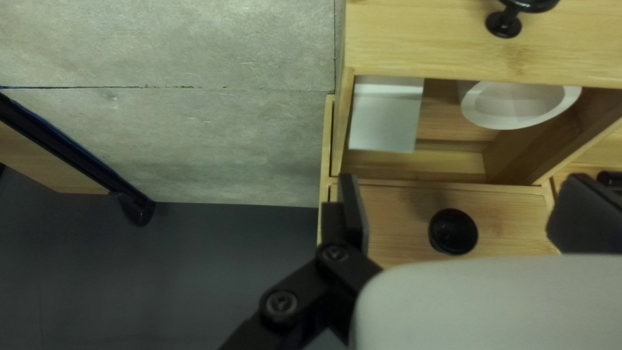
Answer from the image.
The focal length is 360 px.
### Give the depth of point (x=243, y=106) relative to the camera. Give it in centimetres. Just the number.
33.2

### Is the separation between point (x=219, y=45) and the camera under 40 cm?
yes

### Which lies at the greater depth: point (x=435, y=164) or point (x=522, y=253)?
point (x=435, y=164)

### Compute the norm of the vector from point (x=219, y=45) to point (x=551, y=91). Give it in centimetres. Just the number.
22.1

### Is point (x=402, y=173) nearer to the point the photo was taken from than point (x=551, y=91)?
no

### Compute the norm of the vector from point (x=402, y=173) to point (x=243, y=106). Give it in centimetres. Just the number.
16.2

